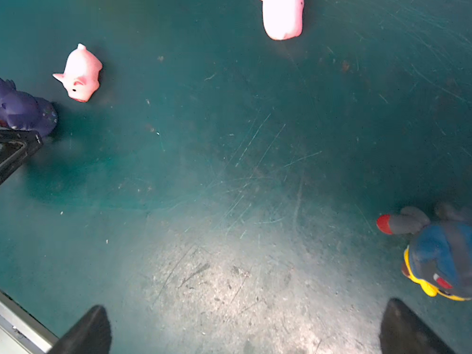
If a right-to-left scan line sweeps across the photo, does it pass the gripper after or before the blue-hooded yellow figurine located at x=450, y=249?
after
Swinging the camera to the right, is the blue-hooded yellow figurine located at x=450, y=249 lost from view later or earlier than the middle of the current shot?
later
